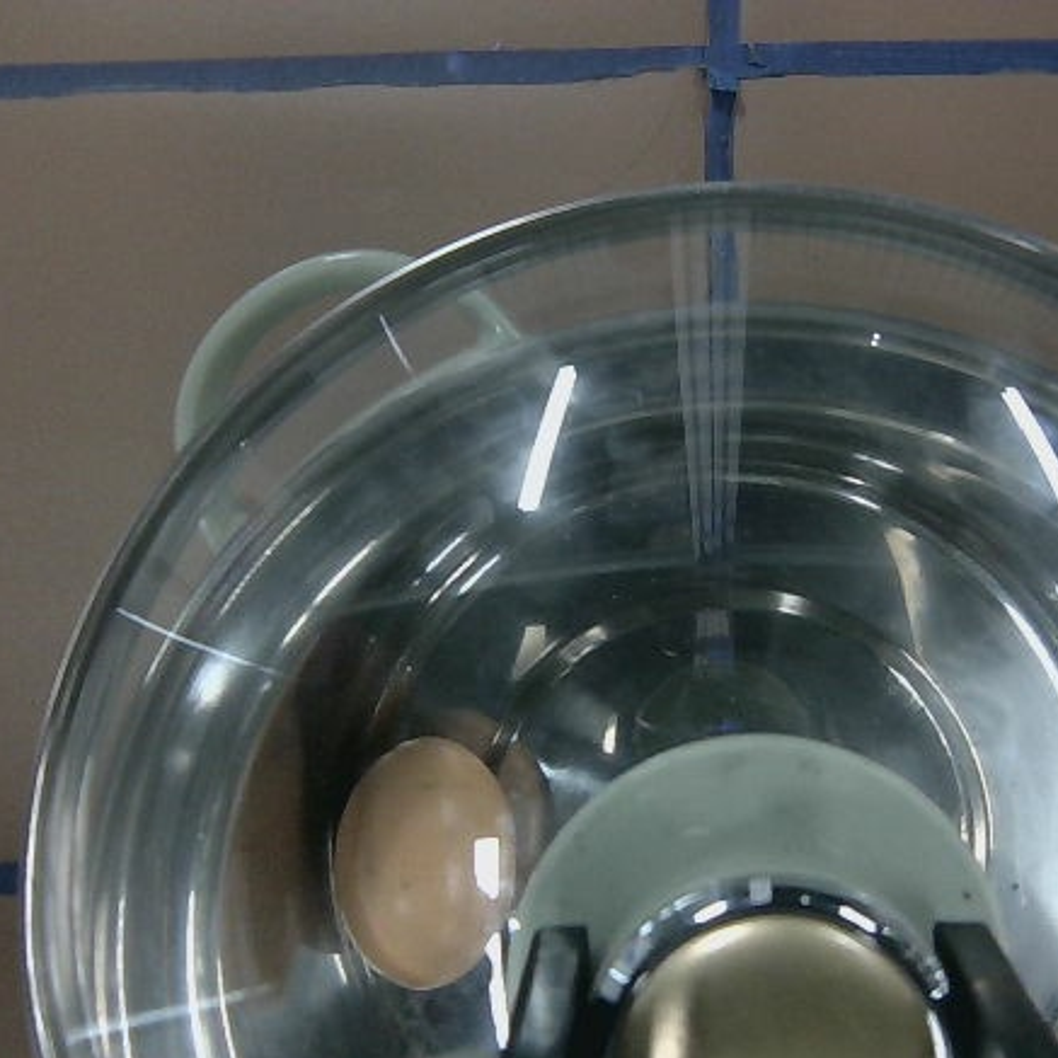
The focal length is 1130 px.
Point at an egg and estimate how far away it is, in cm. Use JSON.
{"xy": [424, 829], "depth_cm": 26.0}
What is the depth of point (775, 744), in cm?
16.4
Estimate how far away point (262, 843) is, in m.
0.225
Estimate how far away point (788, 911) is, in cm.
13.8
